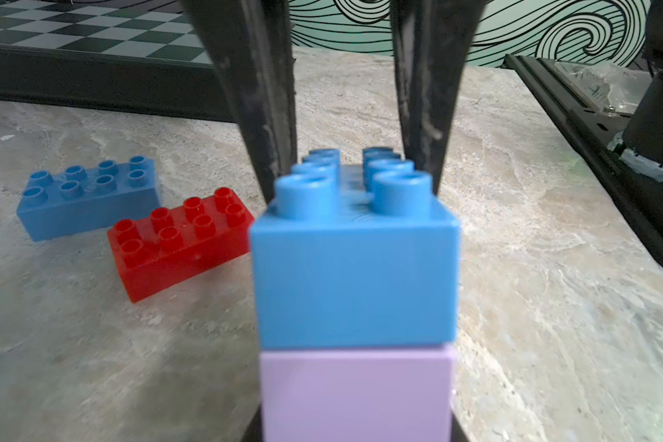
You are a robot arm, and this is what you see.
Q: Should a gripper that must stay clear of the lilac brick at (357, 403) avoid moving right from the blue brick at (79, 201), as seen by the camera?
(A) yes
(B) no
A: (A)
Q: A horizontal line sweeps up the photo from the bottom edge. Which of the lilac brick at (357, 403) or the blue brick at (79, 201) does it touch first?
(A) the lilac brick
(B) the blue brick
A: (A)
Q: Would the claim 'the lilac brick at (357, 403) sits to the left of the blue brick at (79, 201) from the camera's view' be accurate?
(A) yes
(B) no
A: (B)
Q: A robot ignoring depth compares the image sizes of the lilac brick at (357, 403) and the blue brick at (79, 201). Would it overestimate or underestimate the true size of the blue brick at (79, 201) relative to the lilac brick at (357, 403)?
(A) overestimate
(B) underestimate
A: (B)
